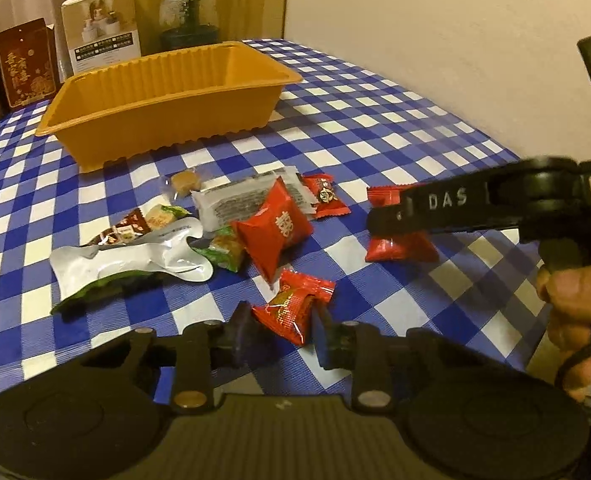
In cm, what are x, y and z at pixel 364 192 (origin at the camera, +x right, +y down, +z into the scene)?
(6.2, -4.2, 27.3)

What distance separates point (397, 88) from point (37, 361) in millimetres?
610

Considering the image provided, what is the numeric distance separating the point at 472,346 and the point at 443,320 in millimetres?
27

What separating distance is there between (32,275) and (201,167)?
0.593 feet

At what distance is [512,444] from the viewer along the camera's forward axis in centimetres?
3.9

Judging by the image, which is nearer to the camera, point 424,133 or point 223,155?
point 223,155

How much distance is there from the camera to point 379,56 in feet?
1.722

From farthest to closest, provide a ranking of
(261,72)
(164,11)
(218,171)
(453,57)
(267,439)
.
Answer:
1. (164,11)
2. (453,57)
3. (261,72)
4. (218,171)
5. (267,439)

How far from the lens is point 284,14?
682mm

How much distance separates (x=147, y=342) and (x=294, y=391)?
0.092 metres

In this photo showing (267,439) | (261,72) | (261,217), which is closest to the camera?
(267,439)

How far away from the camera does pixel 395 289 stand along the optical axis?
0.200 meters

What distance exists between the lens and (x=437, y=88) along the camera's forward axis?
1.493 ft

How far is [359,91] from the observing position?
0.466 meters

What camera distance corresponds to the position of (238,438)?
0.049m

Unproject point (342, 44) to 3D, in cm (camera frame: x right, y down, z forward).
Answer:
(10.7, -42.6, 58.7)

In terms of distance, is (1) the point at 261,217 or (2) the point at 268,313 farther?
(1) the point at 261,217

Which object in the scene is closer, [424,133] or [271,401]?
[271,401]

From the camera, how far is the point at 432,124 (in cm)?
40.6

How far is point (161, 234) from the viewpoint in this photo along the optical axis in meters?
0.194

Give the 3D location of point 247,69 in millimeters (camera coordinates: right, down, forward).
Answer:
(-64, -234, 382)

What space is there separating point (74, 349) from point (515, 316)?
29.8 centimetres

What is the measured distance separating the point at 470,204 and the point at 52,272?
26.3cm
